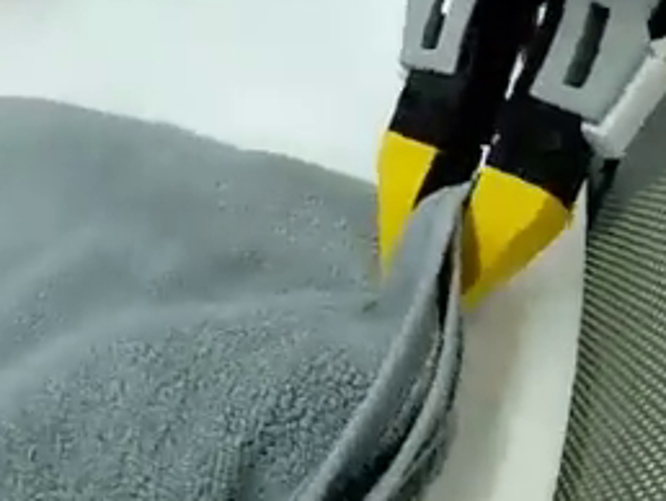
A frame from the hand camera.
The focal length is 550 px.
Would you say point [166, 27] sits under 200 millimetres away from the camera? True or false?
False

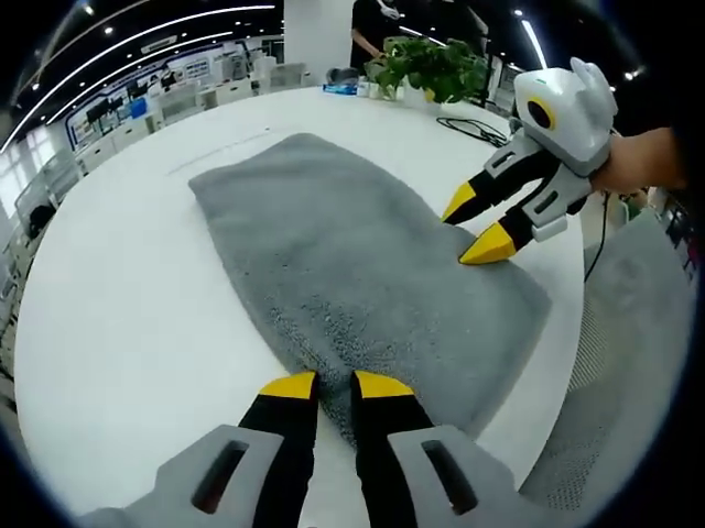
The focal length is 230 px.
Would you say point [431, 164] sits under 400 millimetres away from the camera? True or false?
True

